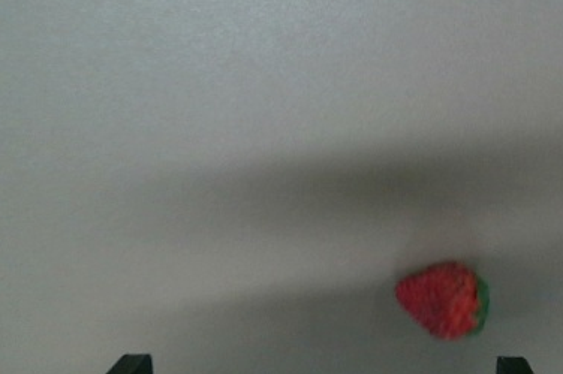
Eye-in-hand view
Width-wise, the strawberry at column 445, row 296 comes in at 0.033 meters.
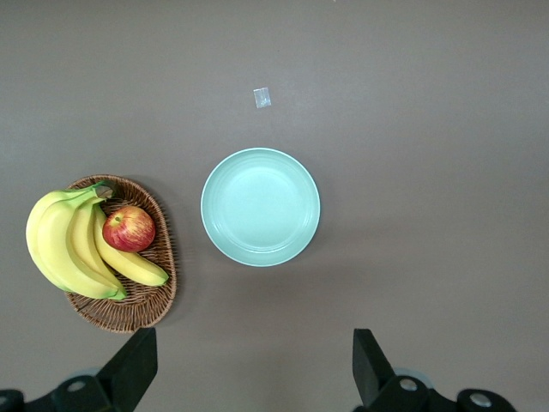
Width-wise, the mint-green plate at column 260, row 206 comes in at 0.197 meters.
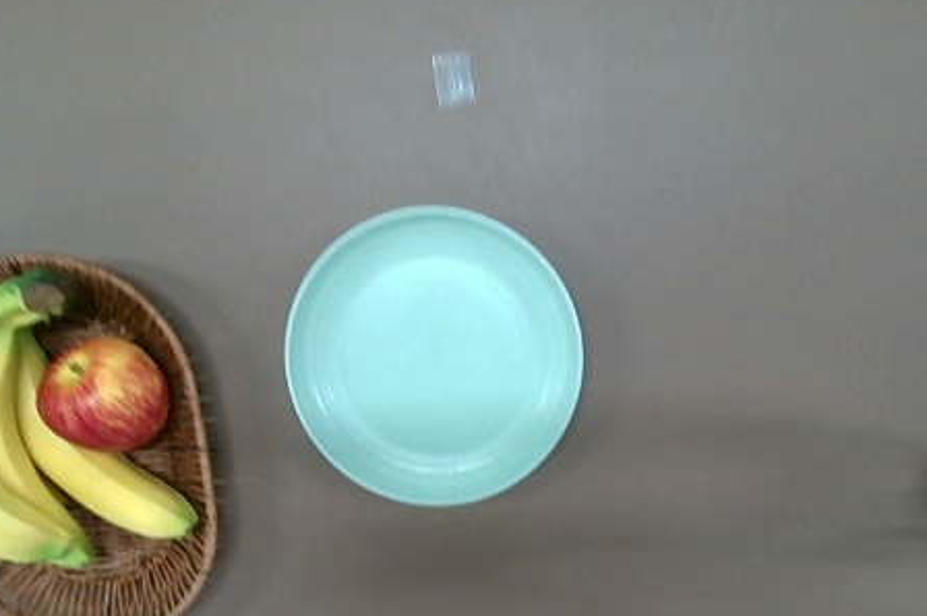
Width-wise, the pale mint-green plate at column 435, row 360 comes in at 0.197 meters.
